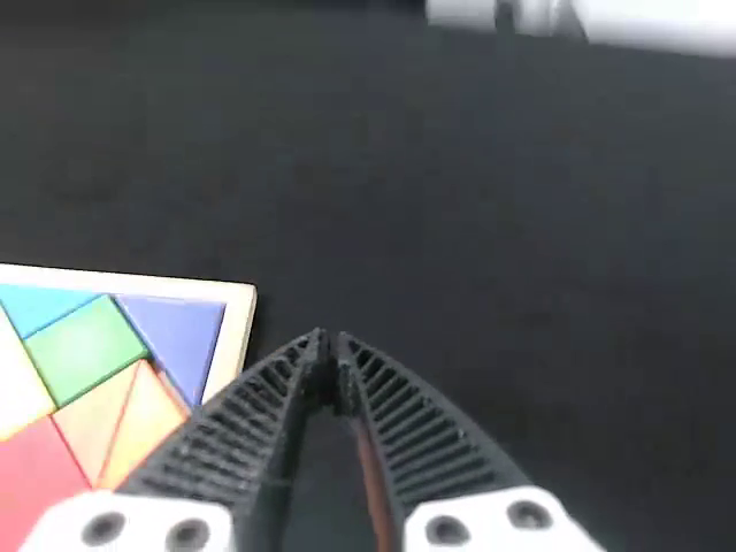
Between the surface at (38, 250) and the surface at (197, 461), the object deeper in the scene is the surface at (38, 250).
